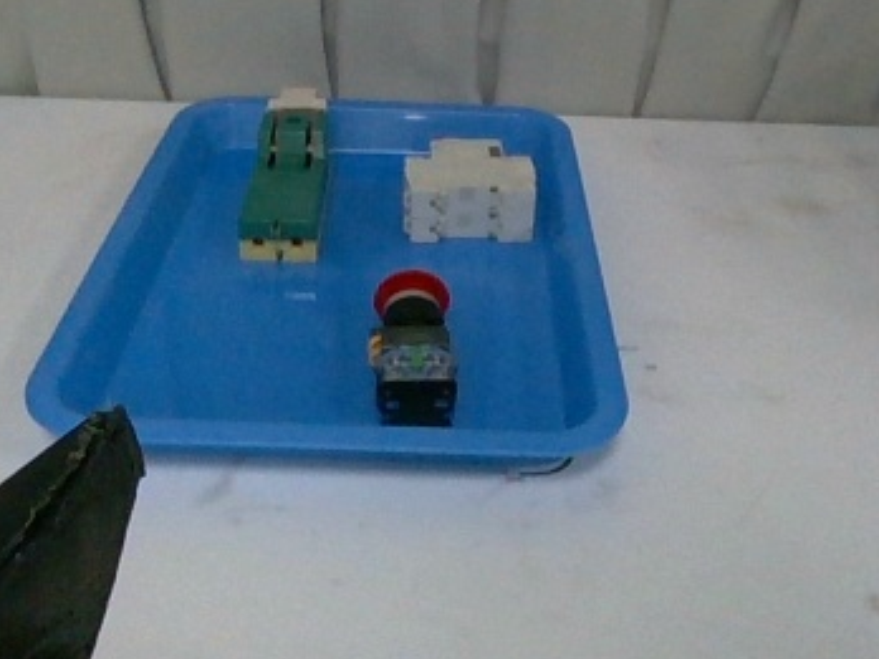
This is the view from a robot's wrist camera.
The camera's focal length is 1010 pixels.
Input: The flat blue plastic tray seen at (190, 349) — how far ahead of the fingertips along the approach axis in mm? Roughly is fine.
Output: approximately 325 mm
Input: Sideways move to line up with the flat blue plastic tray seen at (190, 349), please. Report lengths in mm. Roughly is fine.
Output: left: 132 mm
